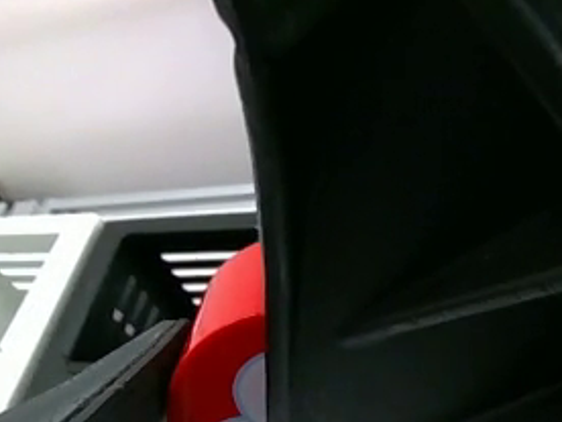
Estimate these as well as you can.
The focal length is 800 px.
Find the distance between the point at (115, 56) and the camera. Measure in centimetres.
~60.9 cm
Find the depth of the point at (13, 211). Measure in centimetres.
~71.1 cm
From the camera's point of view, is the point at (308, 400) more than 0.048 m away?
yes
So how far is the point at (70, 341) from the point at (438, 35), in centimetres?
~32.4 cm
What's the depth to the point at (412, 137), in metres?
~0.080 m
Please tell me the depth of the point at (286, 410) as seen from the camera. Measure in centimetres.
~10.6 cm
